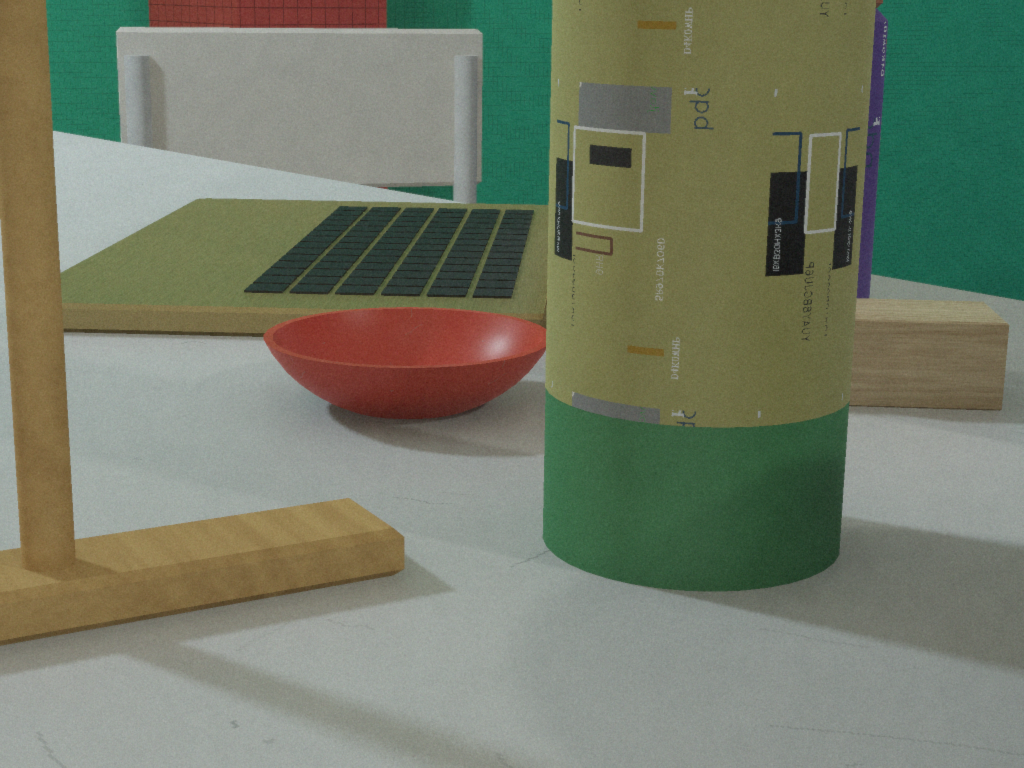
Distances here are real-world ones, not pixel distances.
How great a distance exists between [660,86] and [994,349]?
23.3 cm

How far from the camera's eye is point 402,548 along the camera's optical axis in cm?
38.6

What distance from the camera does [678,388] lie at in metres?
0.370

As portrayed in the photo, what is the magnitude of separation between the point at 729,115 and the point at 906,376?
21.8 cm

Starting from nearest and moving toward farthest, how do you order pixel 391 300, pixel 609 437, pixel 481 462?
pixel 609 437, pixel 481 462, pixel 391 300

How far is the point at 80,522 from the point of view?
1.389 ft

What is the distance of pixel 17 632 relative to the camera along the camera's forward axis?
344 millimetres

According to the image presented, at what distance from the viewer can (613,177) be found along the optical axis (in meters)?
0.367

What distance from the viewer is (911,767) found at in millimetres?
297

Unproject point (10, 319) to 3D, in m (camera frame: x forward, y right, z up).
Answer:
(0.342, -0.106, 0.014)

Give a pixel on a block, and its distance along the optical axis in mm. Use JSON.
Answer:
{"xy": [928, 355], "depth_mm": 545}

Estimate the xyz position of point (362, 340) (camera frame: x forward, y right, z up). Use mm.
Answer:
(579, -53, 16)

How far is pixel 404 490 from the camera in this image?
17.87 inches

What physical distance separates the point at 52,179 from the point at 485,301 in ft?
1.097

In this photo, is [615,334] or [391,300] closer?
[615,334]

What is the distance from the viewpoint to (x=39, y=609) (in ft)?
1.132

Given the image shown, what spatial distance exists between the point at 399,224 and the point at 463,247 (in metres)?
0.082

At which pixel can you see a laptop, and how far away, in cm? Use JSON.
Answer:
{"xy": [309, 265], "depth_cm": 73.7}

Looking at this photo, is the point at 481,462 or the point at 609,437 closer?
the point at 609,437
